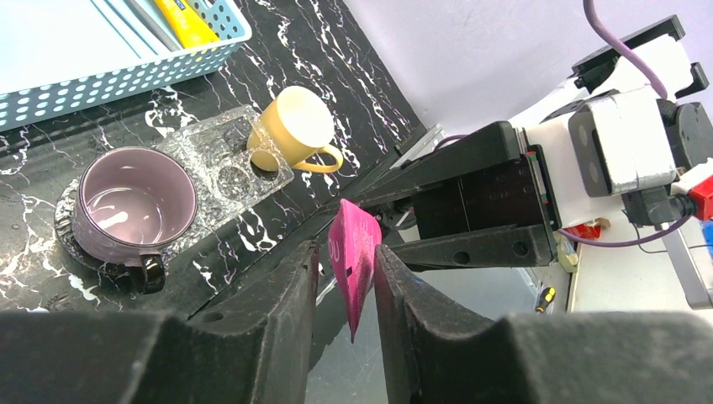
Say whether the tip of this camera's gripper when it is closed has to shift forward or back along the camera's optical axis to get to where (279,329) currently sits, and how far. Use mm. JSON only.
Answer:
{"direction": "back", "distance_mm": 72}

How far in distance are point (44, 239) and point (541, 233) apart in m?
0.392

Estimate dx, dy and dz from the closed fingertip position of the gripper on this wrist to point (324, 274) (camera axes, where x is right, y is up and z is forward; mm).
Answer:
(-33, -79, 359)

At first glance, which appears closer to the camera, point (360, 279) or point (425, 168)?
point (360, 279)

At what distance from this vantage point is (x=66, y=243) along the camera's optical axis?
32.6 centimetres

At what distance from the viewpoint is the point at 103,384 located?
30mm

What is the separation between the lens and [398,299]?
3.45 inches

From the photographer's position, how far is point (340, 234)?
0.133 meters

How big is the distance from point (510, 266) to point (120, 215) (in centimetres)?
35.4

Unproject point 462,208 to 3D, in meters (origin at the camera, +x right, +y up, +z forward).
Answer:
(0.071, -0.002, 0.230)

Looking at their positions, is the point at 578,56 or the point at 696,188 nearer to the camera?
the point at 696,188

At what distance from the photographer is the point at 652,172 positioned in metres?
0.147

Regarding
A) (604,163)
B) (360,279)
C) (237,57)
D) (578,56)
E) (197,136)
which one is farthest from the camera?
(578,56)

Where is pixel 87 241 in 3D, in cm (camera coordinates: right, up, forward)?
(-21.9, -3.0, 30.0)

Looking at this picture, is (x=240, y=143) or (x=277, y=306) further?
(x=240, y=143)

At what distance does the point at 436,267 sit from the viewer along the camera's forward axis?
231 millimetres

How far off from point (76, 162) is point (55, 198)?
0.041 m

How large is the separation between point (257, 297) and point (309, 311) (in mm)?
47

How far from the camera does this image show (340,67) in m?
0.694

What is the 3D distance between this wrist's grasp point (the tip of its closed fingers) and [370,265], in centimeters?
1.3

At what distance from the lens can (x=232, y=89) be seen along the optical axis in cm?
50.7

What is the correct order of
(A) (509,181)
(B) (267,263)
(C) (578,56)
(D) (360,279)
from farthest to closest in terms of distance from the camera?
(C) (578,56)
(B) (267,263)
(A) (509,181)
(D) (360,279)

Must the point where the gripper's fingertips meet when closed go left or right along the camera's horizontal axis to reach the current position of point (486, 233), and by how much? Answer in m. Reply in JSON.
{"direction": "right", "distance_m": 0.079}

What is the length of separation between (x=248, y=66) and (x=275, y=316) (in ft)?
1.762

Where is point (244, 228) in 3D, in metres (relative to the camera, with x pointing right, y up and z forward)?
(-0.131, -0.028, 0.450)

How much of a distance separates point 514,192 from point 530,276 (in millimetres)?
856

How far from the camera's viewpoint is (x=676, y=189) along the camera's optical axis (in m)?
0.151
